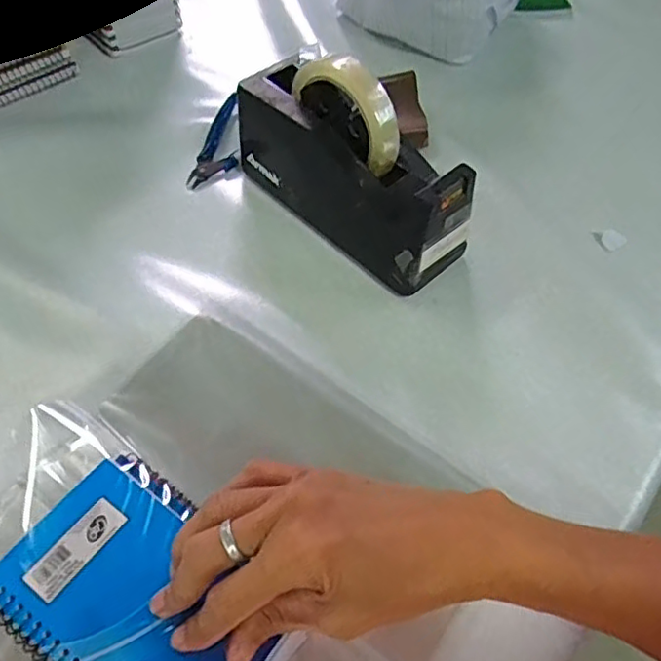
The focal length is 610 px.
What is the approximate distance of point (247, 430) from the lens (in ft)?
1.346

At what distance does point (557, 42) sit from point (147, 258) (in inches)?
21.69

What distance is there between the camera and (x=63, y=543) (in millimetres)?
303

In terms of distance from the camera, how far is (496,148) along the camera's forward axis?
0.591 meters

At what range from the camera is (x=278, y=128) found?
0.481 meters

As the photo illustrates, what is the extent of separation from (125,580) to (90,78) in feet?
1.715

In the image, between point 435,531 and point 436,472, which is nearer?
point 435,531

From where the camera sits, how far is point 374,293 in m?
0.482

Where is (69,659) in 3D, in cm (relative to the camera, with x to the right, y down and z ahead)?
(-11.7, 14.8, 27.5)

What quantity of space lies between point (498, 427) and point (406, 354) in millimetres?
83

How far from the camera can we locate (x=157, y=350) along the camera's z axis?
433mm

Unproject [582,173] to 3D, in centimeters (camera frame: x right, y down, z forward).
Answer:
(23.2, -14.5, 56.5)

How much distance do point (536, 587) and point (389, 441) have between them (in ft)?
0.517

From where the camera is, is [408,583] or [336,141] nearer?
[408,583]

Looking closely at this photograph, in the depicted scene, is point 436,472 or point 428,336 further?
point 428,336

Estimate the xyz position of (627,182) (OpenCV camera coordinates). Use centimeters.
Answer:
(27.3, -13.6, 56.5)

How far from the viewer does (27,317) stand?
442 mm

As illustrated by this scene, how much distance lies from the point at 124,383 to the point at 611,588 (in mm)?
312

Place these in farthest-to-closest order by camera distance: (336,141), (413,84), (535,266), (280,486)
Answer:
(413,84), (535,266), (336,141), (280,486)

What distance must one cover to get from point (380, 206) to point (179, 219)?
17.6 cm

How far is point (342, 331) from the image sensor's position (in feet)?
1.484

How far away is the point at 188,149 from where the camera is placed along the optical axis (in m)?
0.569

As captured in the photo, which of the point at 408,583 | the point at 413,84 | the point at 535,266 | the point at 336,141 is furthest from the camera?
the point at 413,84
